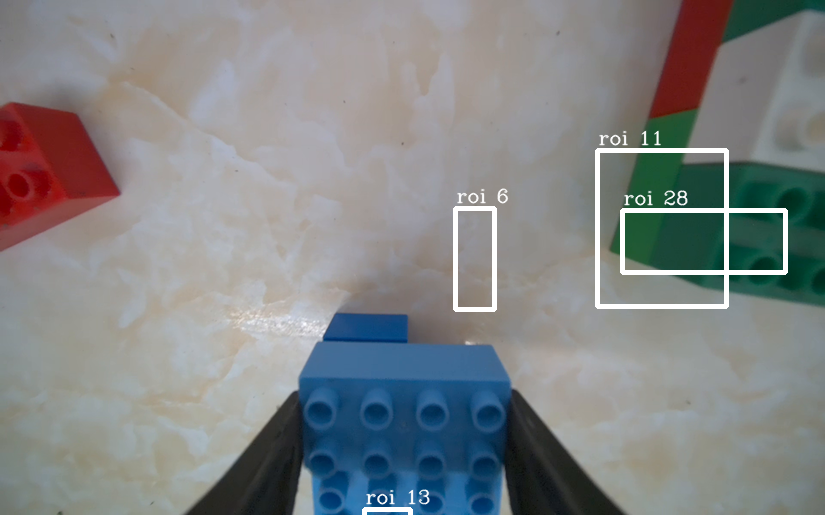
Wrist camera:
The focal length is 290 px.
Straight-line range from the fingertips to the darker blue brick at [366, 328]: 0.03 metres.
